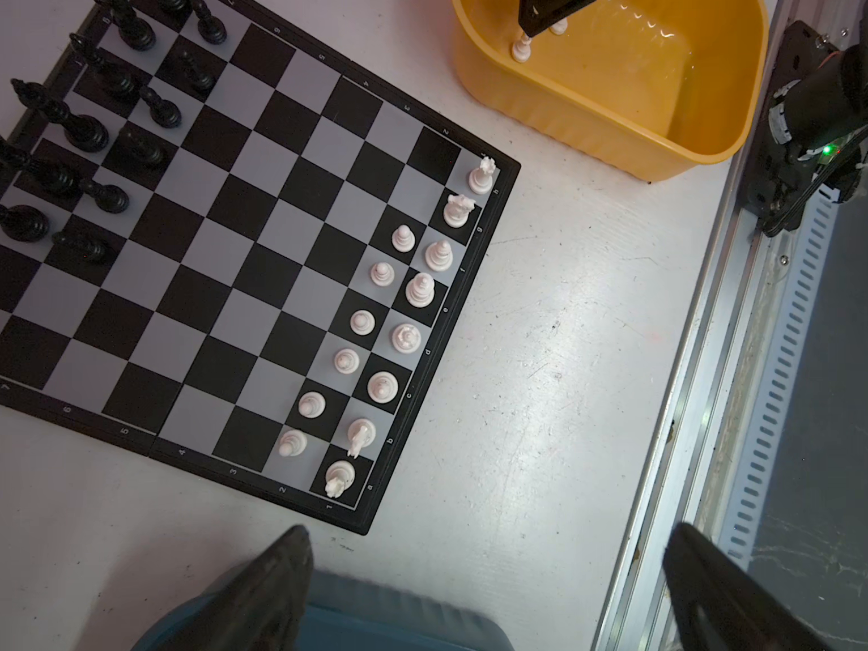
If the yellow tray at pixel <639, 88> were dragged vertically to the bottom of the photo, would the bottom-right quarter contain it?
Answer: Yes.
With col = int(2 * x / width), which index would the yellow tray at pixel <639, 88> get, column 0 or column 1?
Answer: Column 1.
